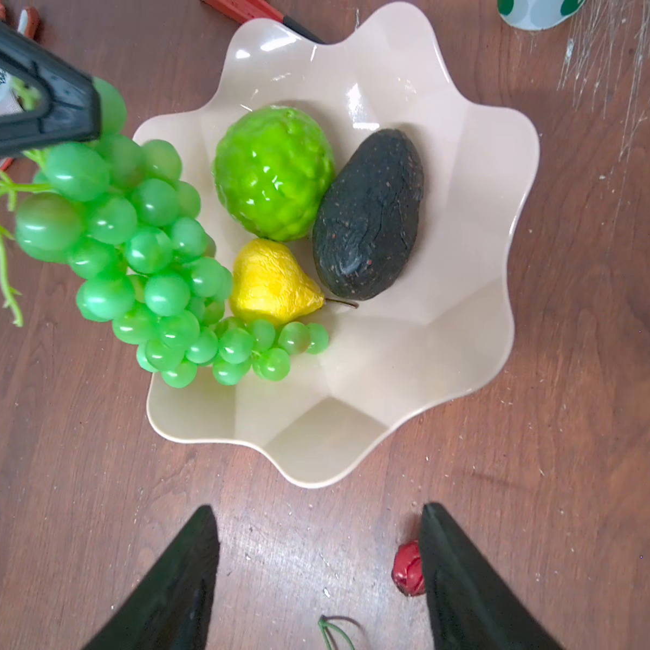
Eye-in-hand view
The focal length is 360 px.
[request] With the avocado as reference, answer right or left: where is the grapes in the image?
[reply] Left
[request] in this photo, which way does the pear have to slide to end up at the grapes: right or left?
[reply] Left
[request] is the avocado more than 10 centimeters across
[reply] No
